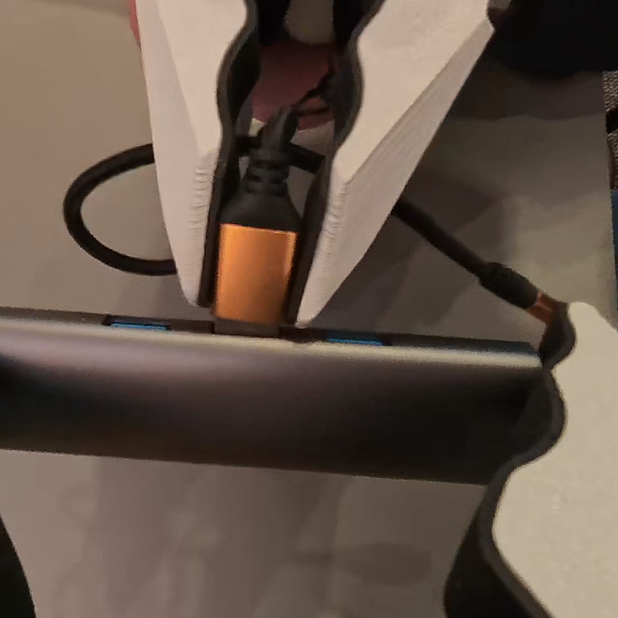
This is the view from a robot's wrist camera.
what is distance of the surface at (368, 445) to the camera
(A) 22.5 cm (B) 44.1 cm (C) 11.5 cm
(C) 11.5 cm
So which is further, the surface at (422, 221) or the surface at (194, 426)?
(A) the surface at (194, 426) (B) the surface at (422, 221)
(B) the surface at (422, 221)
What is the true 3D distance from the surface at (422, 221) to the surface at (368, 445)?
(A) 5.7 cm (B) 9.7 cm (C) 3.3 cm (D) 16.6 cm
(B) 9.7 cm
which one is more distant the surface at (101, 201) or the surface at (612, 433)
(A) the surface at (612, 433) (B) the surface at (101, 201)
(B) the surface at (101, 201)
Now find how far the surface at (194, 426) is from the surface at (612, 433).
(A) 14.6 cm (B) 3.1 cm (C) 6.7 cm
(C) 6.7 cm
